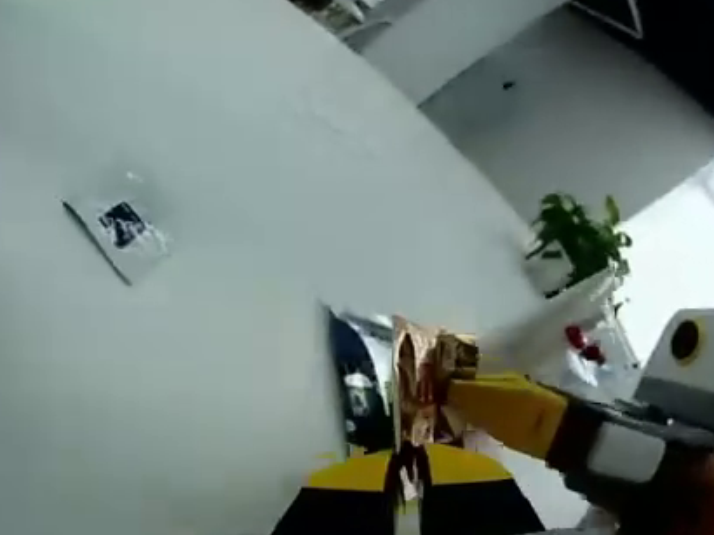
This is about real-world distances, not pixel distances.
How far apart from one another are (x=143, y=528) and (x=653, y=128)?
10.758ft

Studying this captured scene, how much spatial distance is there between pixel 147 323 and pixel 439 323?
11.90 inches

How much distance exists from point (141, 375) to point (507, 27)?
327.3cm

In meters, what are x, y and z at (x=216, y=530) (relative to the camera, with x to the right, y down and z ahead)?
(-0.066, 0.115, 0.125)

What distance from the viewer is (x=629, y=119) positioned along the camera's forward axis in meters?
2.180

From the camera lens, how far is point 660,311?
179.0 cm

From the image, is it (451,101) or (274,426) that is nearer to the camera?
(274,426)

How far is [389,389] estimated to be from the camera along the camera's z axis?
261mm

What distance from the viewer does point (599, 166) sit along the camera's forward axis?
229.9 cm

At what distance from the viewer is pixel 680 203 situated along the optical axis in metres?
1.828

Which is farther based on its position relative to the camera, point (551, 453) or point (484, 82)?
point (484, 82)

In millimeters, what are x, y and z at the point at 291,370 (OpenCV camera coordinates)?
(-40, 61, 215)

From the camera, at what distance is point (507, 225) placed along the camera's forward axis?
3.717 ft

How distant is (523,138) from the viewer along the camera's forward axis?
280.4 cm

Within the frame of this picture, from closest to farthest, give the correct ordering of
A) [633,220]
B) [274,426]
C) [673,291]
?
[274,426]
[673,291]
[633,220]

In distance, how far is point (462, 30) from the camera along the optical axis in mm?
2405

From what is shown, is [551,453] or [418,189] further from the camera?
[418,189]

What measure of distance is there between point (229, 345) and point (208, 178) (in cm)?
12.7

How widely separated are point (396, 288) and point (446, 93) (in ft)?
12.211

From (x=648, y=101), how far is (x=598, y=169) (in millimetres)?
839

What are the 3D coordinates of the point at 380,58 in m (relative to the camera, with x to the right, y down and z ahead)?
(0.144, -1.642, 2.572)

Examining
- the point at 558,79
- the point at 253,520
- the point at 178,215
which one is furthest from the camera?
the point at 558,79

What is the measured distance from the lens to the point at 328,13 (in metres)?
2.502
